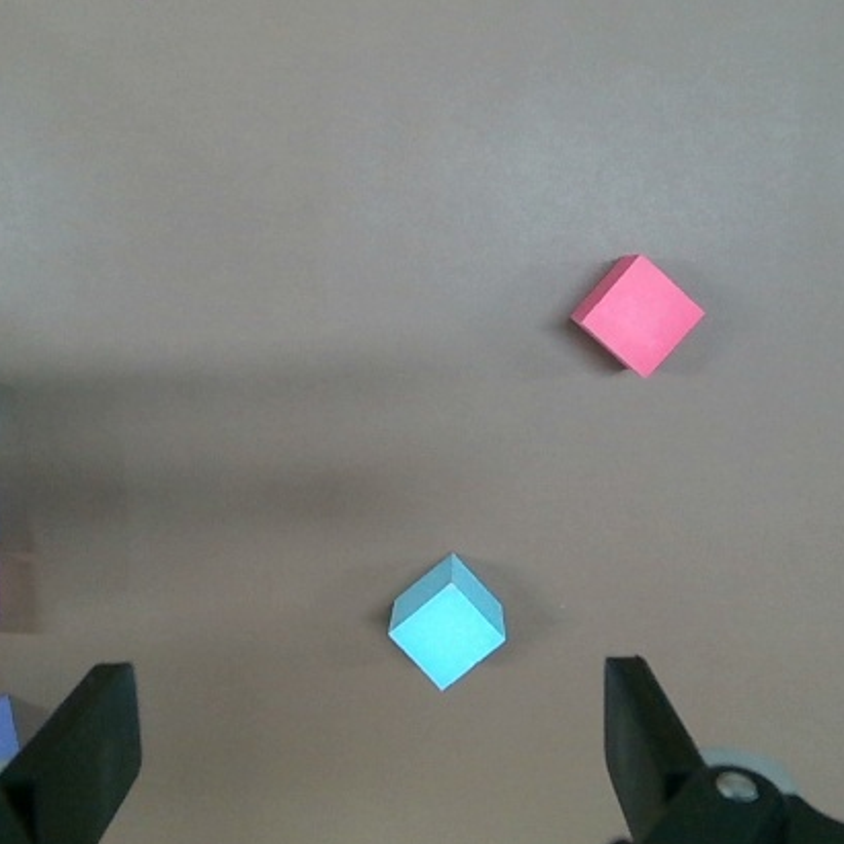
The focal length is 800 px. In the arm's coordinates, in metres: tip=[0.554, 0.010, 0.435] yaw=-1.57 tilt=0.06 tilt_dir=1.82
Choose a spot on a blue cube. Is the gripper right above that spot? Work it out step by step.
Blue cube: pixel (446, 623)
Where the gripper would land: (440, 383)
Offset right in the picture ~ 0.005 m
Offset up in the picture ~ -0.164 m
Picture right, in the arm's axes = (cos(yaw), sin(yaw)) = (cos(-1.57), sin(-1.57)) = (0.001, -1.000)
Picture up, in the arm's axes = (-sin(yaw), cos(yaw)) = (1.000, 0.001)
Move = offset right * picture right + offset up * picture up = 0.005 * (0.001, -1.000) + (-0.164) * (1.000, 0.001) = (-0.164, -0.005) m
Target = tip + move = (0.554, 0.010) + (-0.164, -0.005) = (0.390, 0.005) m
Length of the move = sqrt((-0.164)**2 + (-0.005)**2) = 0.164 m
Lined up (within 0.02 m)? 0.164 >= 0.02, so no
